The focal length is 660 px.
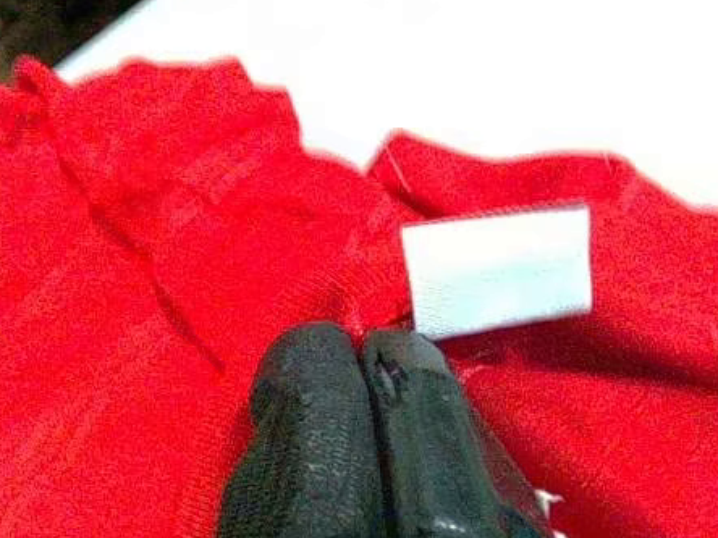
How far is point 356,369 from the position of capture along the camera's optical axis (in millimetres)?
81

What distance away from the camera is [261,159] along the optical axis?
0.244 m

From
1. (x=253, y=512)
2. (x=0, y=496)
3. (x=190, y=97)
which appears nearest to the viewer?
(x=253, y=512)

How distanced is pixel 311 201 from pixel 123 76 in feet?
0.609

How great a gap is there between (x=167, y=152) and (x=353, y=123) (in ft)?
0.297

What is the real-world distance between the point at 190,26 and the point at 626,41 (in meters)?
0.281

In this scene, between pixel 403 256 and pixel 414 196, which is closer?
pixel 403 256

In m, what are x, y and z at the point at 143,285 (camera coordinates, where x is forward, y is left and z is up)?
(0.238, 0.080, -0.006)

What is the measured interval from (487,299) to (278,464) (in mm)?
50

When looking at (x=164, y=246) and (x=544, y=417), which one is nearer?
(x=544, y=417)

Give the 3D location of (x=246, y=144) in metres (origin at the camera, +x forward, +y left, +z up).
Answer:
(0.254, 0.044, 0.048)

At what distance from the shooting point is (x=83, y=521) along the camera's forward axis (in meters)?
0.179

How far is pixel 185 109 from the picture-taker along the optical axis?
0.289m

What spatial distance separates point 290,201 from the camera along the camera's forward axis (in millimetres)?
216

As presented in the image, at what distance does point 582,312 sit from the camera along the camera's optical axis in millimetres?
107

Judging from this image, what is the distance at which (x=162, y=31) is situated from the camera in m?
0.457

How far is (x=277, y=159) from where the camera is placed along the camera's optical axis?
24.3 cm

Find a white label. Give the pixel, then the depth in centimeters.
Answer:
(497, 269), 9.9 centimeters
